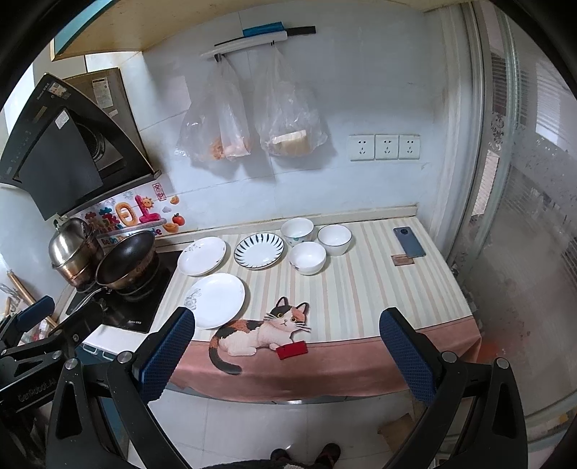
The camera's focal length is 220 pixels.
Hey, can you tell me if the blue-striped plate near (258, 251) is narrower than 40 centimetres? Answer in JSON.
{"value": true}

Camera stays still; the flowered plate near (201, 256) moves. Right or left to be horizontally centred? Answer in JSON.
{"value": "right"}

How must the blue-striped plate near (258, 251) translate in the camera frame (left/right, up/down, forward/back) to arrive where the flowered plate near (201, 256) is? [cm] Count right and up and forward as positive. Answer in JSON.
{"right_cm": -23.2, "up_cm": -2.3, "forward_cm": 2.7}

